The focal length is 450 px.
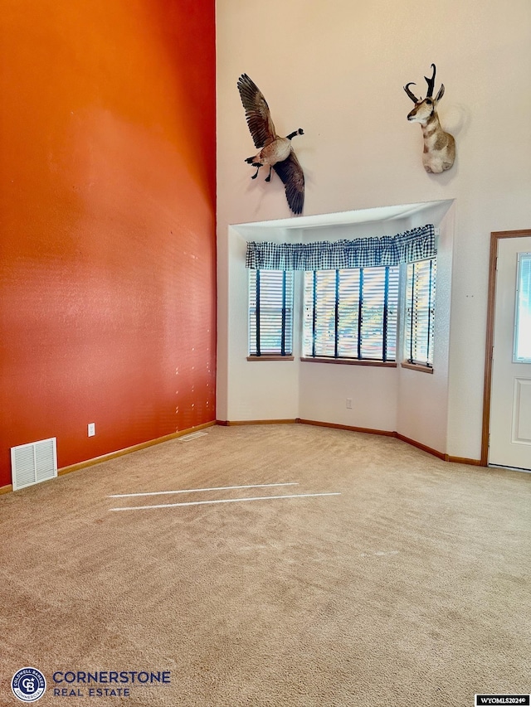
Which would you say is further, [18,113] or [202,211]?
[202,211]

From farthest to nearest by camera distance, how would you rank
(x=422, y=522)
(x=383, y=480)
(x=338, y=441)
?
(x=338, y=441) → (x=383, y=480) → (x=422, y=522)

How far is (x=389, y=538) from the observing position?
2701 millimetres

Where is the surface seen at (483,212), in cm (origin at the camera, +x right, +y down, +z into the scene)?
(193, -125, 399)

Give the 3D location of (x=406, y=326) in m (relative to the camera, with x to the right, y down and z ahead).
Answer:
(1.58, -0.31, 5.05)

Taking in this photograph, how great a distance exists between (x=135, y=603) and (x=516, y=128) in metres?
4.44

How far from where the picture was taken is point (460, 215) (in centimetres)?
409

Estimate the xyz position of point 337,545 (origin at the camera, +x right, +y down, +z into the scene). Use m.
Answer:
(0.41, 1.11, 2.61)

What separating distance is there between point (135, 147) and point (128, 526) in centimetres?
337

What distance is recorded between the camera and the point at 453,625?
1.92 metres

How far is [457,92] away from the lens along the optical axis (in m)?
4.02

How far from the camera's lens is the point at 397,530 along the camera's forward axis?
9.18ft

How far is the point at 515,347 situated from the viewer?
156 inches

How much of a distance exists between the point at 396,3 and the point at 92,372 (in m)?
4.46

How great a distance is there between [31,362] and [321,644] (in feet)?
9.32

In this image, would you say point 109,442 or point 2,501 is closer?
point 2,501

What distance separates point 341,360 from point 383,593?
346 cm

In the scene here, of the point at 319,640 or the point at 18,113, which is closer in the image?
the point at 319,640

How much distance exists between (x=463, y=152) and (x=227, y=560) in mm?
3840

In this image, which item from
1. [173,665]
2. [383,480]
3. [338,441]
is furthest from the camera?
[338,441]

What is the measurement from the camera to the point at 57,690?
157 cm

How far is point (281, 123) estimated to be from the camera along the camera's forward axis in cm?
498

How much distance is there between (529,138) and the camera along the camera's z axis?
12.4 ft
